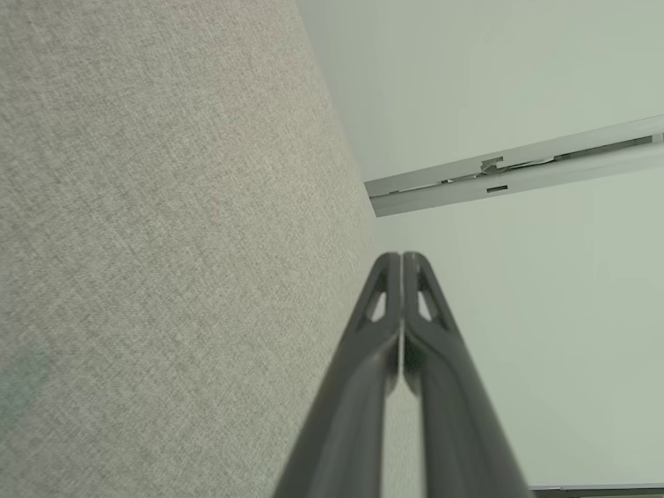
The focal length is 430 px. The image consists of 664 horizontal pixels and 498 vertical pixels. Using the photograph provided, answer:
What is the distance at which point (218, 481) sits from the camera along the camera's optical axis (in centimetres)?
20.0

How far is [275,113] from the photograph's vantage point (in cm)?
30.1

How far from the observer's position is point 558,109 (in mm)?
585

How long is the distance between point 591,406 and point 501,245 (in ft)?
1.412

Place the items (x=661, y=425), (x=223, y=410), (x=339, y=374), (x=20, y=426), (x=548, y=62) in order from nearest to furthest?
(x=339, y=374), (x=20, y=426), (x=223, y=410), (x=548, y=62), (x=661, y=425)

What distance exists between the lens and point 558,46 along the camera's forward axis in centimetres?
54.3

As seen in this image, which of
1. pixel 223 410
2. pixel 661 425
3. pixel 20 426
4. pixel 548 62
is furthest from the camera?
pixel 661 425

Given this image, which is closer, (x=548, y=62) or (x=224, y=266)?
(x=224, y=266)

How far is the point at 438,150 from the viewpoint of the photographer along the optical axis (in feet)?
2.214

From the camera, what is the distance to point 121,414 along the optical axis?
0.552ft

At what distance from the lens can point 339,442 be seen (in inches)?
2.40

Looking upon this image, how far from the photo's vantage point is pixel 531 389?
0.873 m

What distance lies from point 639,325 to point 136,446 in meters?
0.835

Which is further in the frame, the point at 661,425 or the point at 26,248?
the point at 661,425

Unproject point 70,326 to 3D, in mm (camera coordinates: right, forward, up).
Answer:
(-88, 157, -27)

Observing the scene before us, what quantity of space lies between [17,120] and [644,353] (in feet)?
3.065

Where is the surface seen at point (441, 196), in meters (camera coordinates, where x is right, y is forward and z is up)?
(0.189, 0.718, 0.090)

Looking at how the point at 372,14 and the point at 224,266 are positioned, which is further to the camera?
the point at 372,14

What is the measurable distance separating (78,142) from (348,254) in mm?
228

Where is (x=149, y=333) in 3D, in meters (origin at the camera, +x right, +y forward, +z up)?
(-0.073, 0.183, -0.034)

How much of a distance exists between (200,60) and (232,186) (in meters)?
0.069

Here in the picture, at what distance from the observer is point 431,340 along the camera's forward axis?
7.7 centimetres

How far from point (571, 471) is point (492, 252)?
63.3 centimetres
